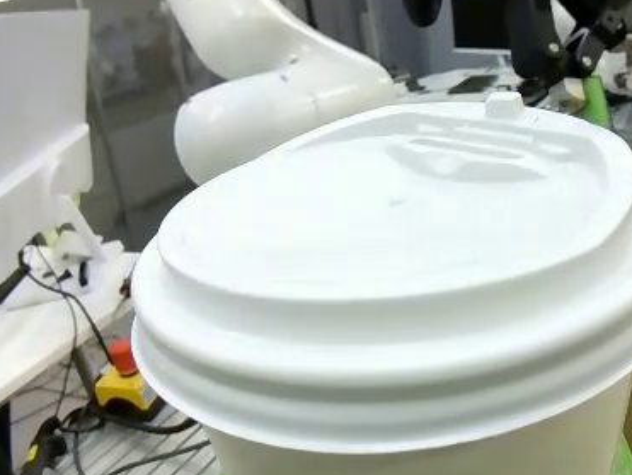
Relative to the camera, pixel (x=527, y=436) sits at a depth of 68 mm.
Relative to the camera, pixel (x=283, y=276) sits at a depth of 71 mm.
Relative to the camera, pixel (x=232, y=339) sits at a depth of 71 mm.
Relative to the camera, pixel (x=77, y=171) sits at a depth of 1096 mm.
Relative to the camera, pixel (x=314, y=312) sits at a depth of 66 mm.
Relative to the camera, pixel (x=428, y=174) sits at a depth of 94 mm.
